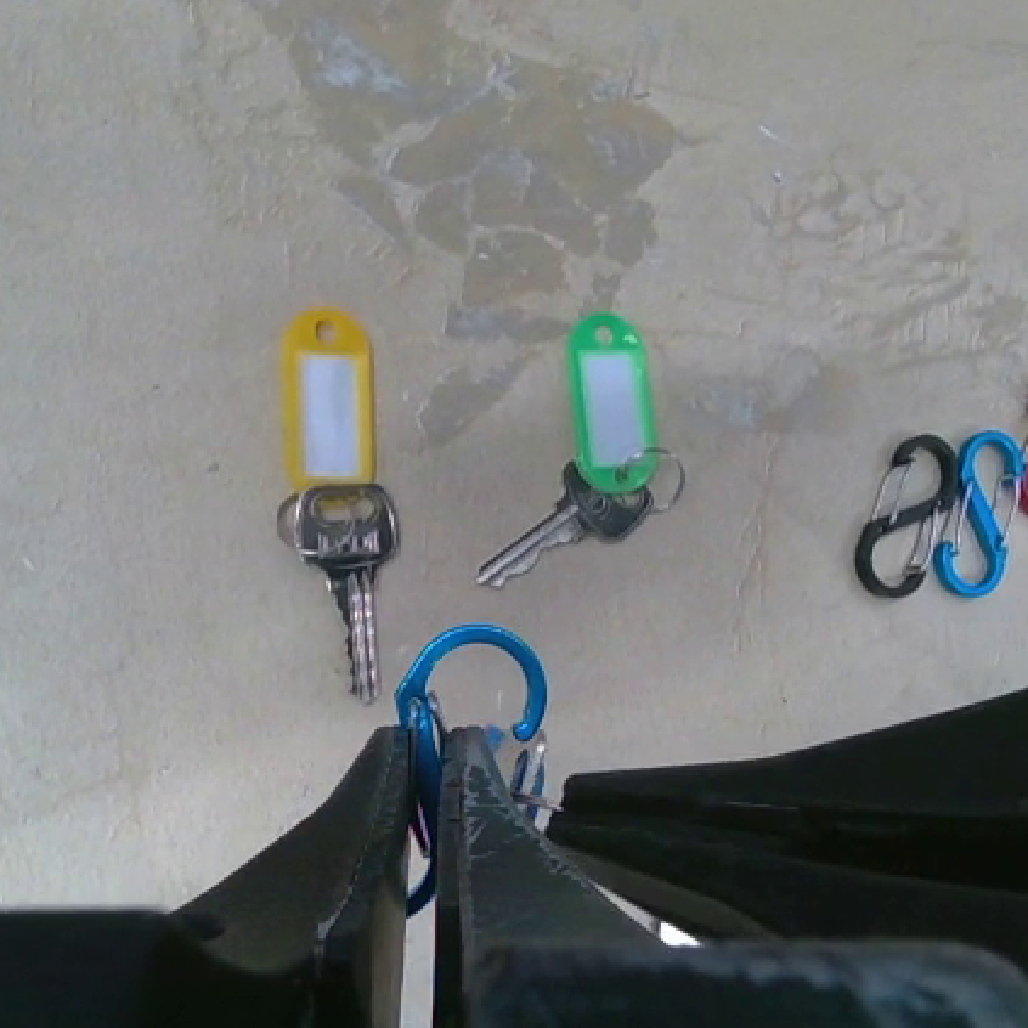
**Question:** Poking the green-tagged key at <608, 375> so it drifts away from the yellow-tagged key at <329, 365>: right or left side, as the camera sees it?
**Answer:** Left.

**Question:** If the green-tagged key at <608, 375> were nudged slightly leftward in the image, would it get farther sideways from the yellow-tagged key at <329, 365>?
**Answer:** No.

